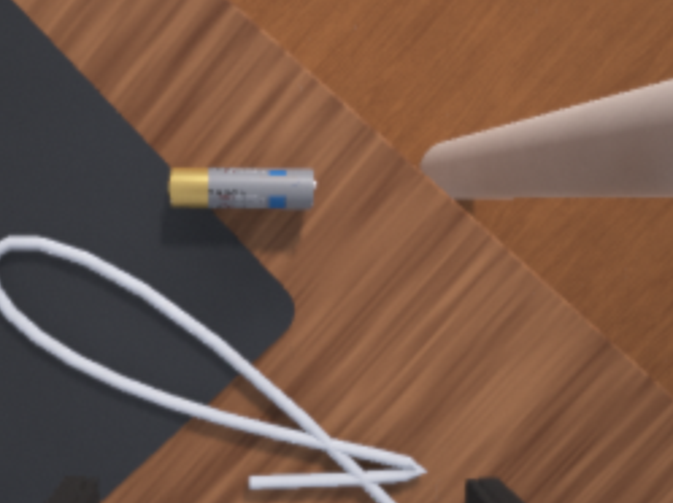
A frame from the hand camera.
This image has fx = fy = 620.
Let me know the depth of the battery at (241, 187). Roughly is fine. The battery at (241, 187) sits about 275 millimeters away.
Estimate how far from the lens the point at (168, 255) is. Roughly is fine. 289 millimeters.
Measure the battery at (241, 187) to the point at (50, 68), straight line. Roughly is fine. I'd say 106 millimeters.
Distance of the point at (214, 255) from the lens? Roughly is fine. 293 millimeters, roughly.
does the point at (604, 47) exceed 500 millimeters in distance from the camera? yes
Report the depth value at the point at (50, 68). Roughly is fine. About 273 millimeters.
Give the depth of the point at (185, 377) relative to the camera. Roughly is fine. 295 millimeters or so.
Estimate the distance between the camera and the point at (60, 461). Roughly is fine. Somewhere near 287 millimeters.
